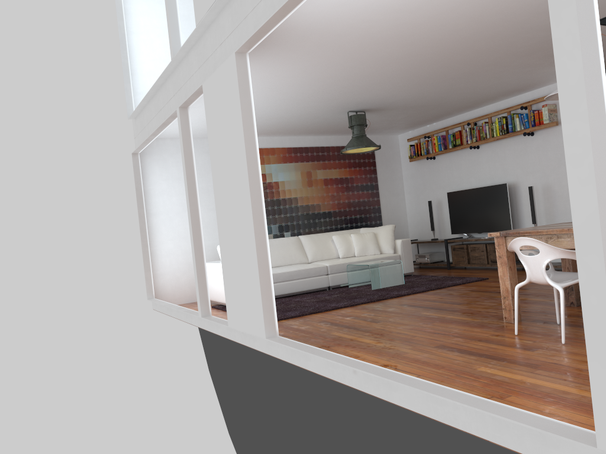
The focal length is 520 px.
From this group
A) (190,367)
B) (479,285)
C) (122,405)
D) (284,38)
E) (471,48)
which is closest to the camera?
(284,38)

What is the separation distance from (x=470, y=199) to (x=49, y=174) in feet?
21.8

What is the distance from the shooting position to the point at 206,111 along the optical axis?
14.7 ft

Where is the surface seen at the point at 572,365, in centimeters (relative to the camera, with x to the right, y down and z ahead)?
(152, 78, 296)

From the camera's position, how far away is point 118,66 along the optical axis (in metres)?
8.76

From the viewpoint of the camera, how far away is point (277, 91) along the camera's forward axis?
19.4 ft

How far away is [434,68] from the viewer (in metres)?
5.68

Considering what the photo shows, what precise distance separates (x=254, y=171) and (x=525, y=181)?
204 inches

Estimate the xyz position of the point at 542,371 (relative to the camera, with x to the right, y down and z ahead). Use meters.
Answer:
(1.33, 0.80, 2.91)

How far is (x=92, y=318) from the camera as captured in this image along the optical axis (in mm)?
8200

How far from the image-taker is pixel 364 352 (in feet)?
12.4

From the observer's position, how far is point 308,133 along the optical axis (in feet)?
28.9

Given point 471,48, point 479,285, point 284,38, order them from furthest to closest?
point 479,285, point 471,48, point 284,38

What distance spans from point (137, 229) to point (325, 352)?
21.9 feet

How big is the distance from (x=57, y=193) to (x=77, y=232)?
0.68m

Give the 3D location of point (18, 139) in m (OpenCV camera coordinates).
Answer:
(-4.26, -1.32, 7.86)

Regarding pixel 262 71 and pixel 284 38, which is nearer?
pixel 284 38

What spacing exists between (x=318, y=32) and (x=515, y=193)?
473cm

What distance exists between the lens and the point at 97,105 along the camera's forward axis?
8.69 metres

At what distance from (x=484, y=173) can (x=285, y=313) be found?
428 centimetres

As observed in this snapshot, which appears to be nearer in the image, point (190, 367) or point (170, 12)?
point (170, 12)

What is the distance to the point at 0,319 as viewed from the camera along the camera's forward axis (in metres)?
7.20

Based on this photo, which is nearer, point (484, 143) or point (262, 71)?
point (262, 71)
